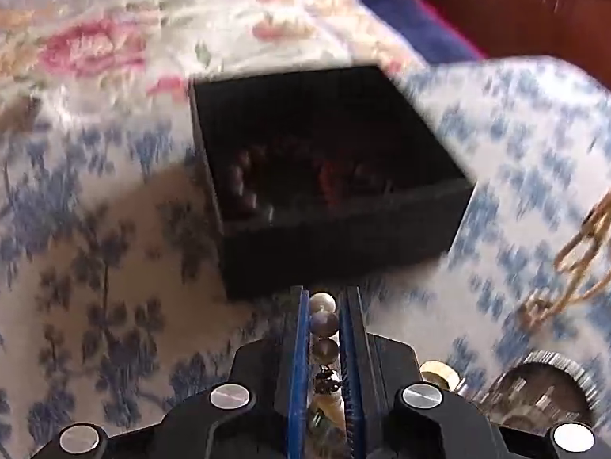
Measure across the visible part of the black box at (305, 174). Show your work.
Real size ≈ 14.1 cm
Endpoints: (207, 191), (446, 150)
Size in pixels = √((446 − 207)² + (191 − 150)²) = 242 px
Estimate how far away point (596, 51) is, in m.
1.287
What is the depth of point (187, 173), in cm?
30.8
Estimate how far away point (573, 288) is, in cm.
23.3
